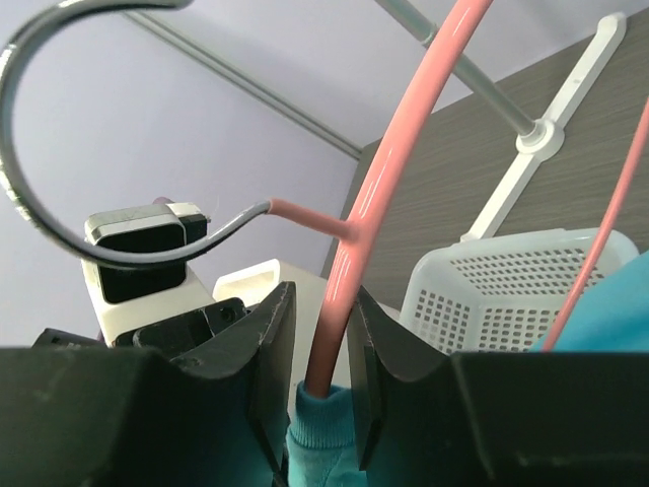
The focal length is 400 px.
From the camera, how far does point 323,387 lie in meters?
0.122

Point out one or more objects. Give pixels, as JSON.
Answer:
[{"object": "hanger", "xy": [378, 194]}]

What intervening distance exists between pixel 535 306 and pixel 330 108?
2.263ft

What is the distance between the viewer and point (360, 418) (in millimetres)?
94

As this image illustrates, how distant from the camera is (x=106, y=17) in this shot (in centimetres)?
82.6

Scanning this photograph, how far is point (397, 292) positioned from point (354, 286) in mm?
615

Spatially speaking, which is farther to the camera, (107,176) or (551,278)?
(107,176)

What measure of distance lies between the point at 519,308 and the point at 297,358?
282mm

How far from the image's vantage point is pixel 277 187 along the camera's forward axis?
38.79 inches

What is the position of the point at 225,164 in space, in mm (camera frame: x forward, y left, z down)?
(925, 234, -182)

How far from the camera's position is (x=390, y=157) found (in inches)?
4.14

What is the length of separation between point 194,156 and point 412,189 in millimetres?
486

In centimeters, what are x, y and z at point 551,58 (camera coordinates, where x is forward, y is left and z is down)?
(63.2, -36.3, -29.7)

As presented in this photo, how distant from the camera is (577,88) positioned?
542 millimetres

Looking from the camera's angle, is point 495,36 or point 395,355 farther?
point 495,36

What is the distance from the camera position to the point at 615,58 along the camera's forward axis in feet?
1.745

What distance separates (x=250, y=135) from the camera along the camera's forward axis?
3.159ft

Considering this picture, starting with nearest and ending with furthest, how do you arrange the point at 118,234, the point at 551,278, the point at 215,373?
1. the point at 215,373
2. the point at 118,234
3. the point at 551,278
